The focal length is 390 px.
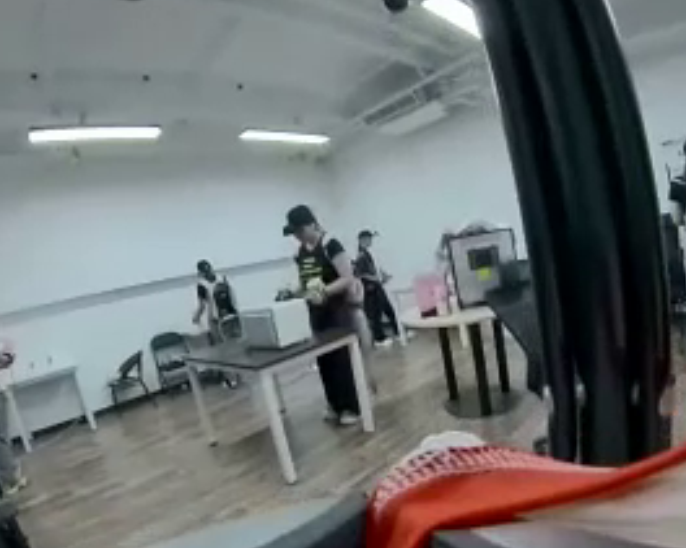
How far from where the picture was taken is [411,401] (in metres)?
2.955

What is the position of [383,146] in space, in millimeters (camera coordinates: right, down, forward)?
(573, -1867, 5595)

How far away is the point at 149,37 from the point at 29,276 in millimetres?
2768

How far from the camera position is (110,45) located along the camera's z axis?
2.843 m

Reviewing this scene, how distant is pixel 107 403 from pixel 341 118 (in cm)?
478.5

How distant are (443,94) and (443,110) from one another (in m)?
0.254

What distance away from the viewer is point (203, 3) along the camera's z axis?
2533mm

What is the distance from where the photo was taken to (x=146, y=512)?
1.931 meters

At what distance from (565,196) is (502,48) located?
65mm

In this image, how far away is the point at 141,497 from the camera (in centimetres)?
210.9

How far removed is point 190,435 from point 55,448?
159.3 centimetres

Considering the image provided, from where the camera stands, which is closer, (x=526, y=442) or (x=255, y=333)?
(x=526, y=442)

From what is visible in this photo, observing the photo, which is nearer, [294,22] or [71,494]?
[71,494]

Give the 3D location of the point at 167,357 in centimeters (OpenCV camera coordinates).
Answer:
(-220.1, 101.1, 461.7)

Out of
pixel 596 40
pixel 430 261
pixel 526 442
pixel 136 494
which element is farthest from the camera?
pixel 430 261

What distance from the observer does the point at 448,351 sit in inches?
109.44

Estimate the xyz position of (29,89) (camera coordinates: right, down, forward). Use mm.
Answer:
(-2818, -1711, 2893)

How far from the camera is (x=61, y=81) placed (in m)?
3.009

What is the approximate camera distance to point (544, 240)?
0.469 ft

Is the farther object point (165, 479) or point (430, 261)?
point (430, 261)

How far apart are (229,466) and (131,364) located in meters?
2.453

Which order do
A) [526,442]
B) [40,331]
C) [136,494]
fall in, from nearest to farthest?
1. [526,442]
2. [136,494]
3. [40,331]

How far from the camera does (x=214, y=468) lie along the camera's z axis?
7.846 ft
